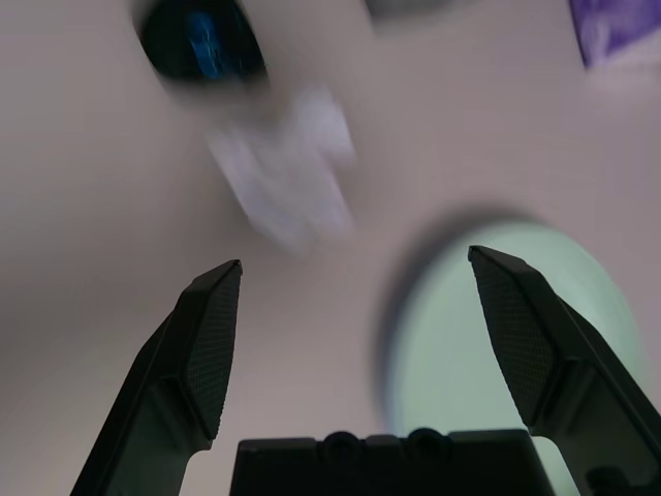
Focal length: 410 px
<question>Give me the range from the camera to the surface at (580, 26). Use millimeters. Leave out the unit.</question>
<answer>332</answer>
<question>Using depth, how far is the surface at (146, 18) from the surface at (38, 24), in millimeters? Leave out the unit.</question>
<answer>48</answer>
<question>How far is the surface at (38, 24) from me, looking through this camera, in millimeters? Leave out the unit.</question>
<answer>191</answer>
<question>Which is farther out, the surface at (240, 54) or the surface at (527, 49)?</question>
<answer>surface at (527, 49)</answer>
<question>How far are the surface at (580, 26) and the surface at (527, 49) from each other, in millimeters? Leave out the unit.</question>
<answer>67</answer>
